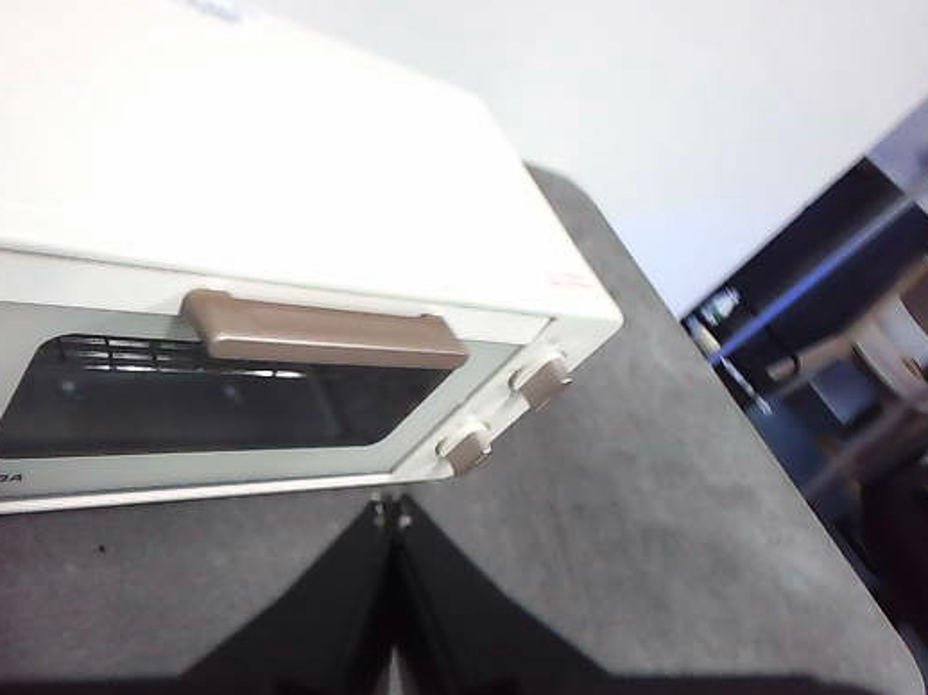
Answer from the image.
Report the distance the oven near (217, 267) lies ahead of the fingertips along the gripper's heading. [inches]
about 7.4 in
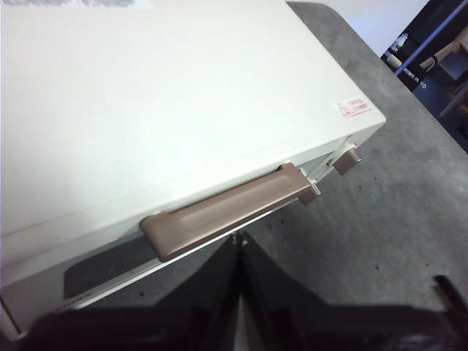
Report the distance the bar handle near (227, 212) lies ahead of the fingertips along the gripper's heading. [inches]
about 3.7 in
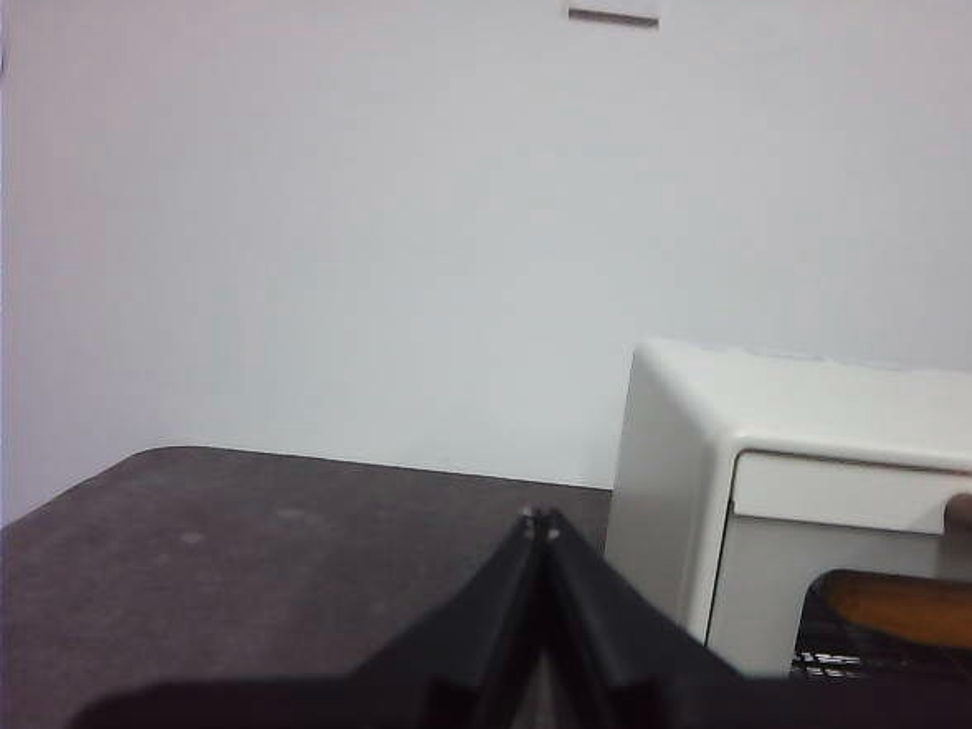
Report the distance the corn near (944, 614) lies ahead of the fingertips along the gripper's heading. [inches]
about 6.4 in
